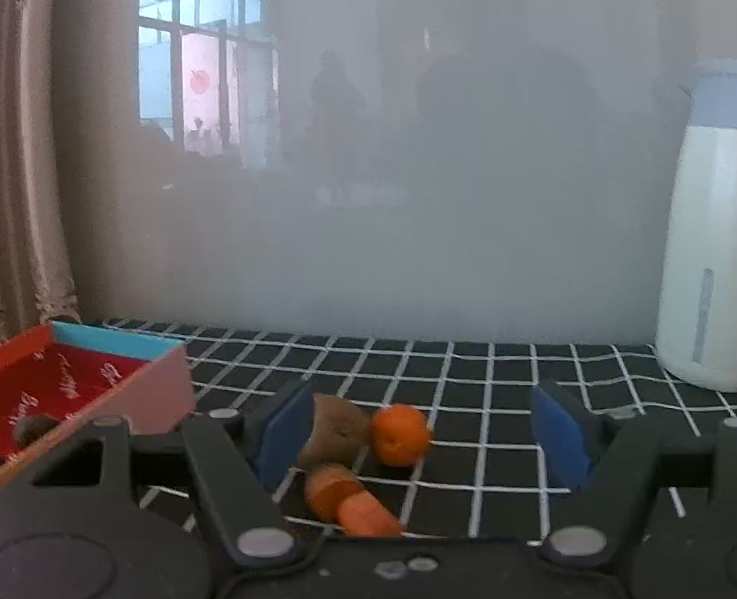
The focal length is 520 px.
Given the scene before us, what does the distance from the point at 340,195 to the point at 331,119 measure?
0.260ft

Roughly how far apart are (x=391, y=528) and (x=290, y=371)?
0.805 feet

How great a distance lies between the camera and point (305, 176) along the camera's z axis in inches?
21.44

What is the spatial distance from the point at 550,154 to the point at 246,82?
32.9cm

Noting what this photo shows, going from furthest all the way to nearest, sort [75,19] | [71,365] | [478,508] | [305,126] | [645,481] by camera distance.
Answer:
[75,19] > [305,126] > [71,365] > [478,508] > [645,481]

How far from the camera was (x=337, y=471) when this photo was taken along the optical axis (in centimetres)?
28.1

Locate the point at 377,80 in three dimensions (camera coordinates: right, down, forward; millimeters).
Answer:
(5, -215, 497)

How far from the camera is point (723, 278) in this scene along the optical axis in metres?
0.336

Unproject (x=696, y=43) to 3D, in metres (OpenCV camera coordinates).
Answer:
(0.309, -0.243, 0.395)

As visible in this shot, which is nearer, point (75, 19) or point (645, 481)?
point (645, 481)

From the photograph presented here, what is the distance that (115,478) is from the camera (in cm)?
7.3

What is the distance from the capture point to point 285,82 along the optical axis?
523 mm

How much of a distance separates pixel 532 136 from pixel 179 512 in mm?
428

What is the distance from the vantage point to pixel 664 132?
43.0 cm

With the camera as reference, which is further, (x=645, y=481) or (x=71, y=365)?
(x=71, y=365)

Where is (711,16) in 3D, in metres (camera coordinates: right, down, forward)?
(0.326, -0.272, 0.381)

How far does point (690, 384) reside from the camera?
380 millimetres

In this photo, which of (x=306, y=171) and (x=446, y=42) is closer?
(x=446, y=42)

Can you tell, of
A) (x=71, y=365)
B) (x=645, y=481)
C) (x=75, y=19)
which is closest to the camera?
(x=645, y=481)

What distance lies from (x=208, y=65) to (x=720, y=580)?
61.9 centimetres

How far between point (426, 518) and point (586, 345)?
275 mm

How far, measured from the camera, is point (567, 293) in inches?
19.67

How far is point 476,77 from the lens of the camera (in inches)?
18.45
